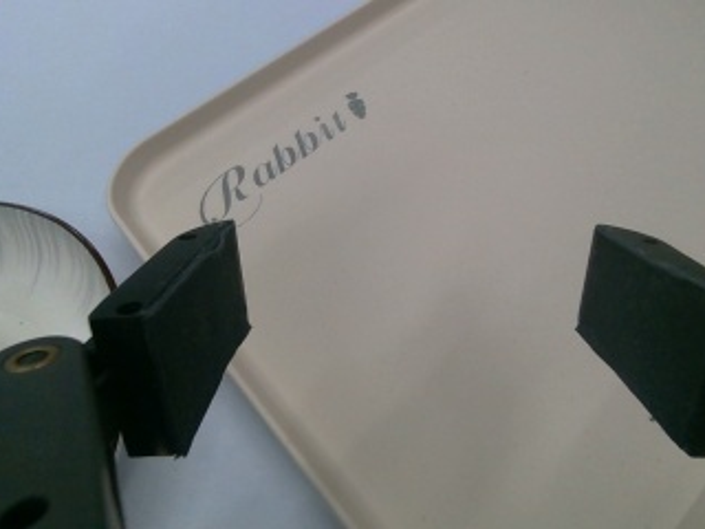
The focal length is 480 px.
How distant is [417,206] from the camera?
208mm

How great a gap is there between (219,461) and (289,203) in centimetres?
11.0

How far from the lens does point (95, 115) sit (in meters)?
0.271

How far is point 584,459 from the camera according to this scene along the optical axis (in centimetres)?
15.0

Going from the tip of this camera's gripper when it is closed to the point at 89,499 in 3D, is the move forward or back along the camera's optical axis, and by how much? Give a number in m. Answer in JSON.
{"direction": "back", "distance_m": 0.056}

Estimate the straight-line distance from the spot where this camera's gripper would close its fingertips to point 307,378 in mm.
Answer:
88

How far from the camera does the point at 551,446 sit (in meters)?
0.154

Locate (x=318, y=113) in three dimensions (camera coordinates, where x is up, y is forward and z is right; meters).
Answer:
(0.077, 0.245, -0.017)

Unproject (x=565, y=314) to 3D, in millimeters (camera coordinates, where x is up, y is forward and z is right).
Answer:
(-19, 175, 80)

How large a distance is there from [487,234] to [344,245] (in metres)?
0.060

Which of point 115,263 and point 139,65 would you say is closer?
point 115,263

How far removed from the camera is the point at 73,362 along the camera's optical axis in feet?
0.235

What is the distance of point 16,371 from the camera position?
0.071 metres

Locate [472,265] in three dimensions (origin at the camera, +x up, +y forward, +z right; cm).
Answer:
(0.0, 19.0, 4.9)

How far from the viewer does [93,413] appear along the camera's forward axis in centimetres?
6.3

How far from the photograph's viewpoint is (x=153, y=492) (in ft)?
0.542

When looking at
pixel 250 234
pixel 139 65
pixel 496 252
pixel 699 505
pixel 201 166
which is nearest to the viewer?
pixel 699 505

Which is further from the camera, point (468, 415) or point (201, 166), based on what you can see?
point (201, 166)

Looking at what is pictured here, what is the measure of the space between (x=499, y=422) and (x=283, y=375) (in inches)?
3.09

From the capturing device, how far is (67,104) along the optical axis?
279 millimetres

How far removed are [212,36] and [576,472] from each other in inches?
11.72

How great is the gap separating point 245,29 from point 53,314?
197mm

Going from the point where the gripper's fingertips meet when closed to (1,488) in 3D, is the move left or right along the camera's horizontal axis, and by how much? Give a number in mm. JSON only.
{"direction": "left", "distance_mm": 48}

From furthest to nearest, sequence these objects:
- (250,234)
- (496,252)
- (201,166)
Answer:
1. (201,166)
2. (250,234)
3. (496,252)

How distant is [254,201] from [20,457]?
0.567ft

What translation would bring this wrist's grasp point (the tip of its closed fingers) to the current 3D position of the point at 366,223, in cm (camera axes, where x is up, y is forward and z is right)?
(1.3, 10.0, -0.5)

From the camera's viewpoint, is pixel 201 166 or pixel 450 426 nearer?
pixel 450 426
